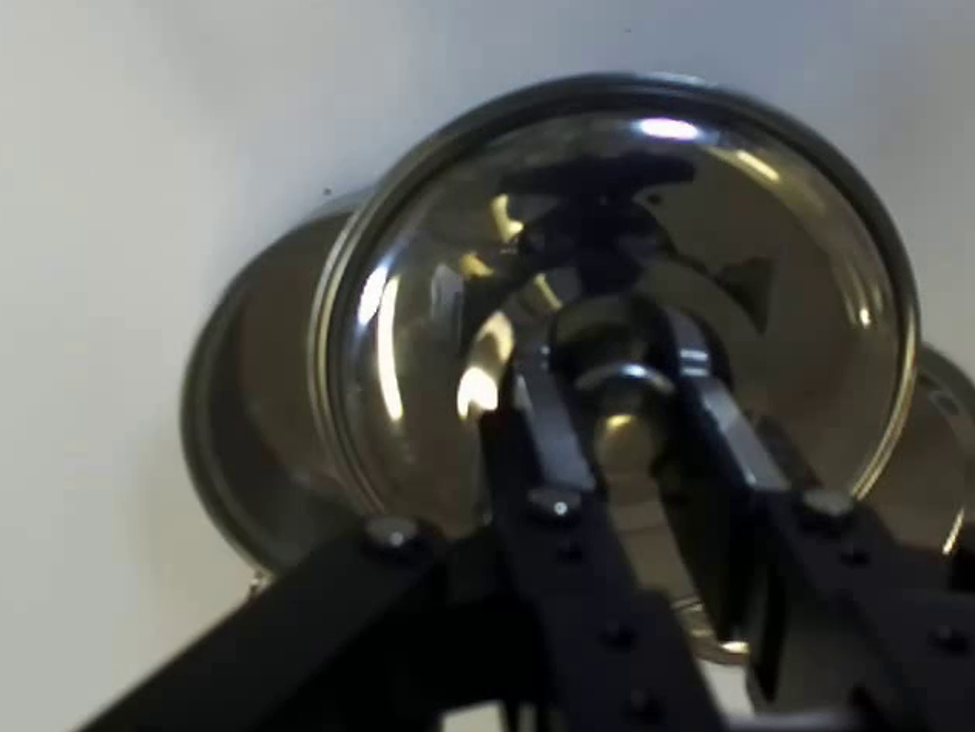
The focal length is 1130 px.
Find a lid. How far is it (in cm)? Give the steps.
Location: (617, 184)
Opposite edges: (313, 324), (907, 267)
Apparent size = √((907 - 313)² + (324 - 267)²) = 597 px
Physical size ≈ 9.9 cm
Depth = focal length · physical size / apparent size = 1130 · 9.9 / 597 = 18.7 cm
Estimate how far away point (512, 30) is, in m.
0.25
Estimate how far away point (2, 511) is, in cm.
30.2
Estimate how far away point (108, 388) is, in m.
0.29
